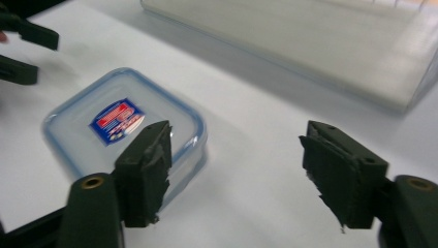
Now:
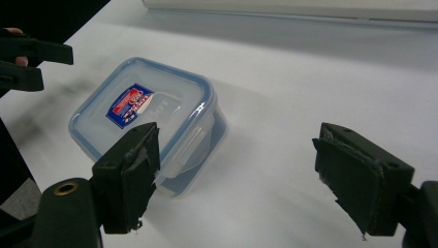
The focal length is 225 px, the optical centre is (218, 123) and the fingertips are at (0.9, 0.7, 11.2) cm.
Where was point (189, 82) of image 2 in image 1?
[184, 112]
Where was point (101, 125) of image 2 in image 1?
[83, 135]
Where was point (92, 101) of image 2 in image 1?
[73, 104]
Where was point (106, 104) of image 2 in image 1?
[91, 113]
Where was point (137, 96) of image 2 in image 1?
[127, 114]
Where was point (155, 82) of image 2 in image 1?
[148, 102]
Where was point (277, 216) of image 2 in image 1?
out of view
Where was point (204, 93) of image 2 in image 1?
[197, 128]
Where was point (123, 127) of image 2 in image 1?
[107, 145]
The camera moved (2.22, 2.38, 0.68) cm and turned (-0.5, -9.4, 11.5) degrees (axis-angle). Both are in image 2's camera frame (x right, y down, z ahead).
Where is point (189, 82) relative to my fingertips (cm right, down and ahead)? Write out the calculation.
Same point in image 1: (184, 112)
Lens distortion: small
Corrected for the turn = (184, 112) rotated by (0.5, 9.4, -11.5) degrees = (219, 113)
Shift in y = 113 − 82 = 31 px
Pixels from centre = 113 − 123 = -10 px
Depth = (focal length × move down − pixels from centre × move ahead) / shift = (225 × 2.38 − (-10) × 0.68) / 31 = (535.5 − (-6.8)) / 31 = 542.3 / 31 = 17.5 cm
Right of the camera = (x − centre x) × depth / focal length = (189 − 218) × 17.5 / 225 = -2.3 cm
Down from the camera = (y − centre y) × depth / focal length = (82 − 123) × 17.5 / 225 = -3.2 cm
From the fingertips = (right, down, depth) − fingertips = (-2.3, -3.2, 17.5) − (0.9, 0.7, 11.2) = (-3.2, -3.9, 6.3) cm
Between the fingers? no
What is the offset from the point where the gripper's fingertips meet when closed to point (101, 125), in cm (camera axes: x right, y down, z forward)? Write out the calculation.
Same point in image 1: (83, 135)
Lens distortion: small
Corrected for the turn = (83, 135) rotated by (0.5, 9.4, -11.5) degrees = (133, 153)
Shift in x = 133 − 101 = 32 px
Pixels from centre = 133 − 218 = -85 px
Depth = (focal length × move right − pixels from centre × move ahead) / shift = (225 × 2.22 − (-85) × 0.68) / 32 = (499.5 − (-57.8)) / 32 = 557.3 / 32 = 17.4 cm
Right of the camera = (x − centre x) × depth / focal length = (101 − 218) × 17.4 / 225 = -9.0 cm
Down from the camera = (y − centre y) × depth / focal length = (125 − 123) × 17.4 / 225 = 0.2 cm
From the fingertips = (right, down, depth) − fingertips = (-9.0, 0.2, 17.4) − (0.9, 0.7, 11.2) = (-9.9, -0.5, 6.2) cm
Between the fingers? no
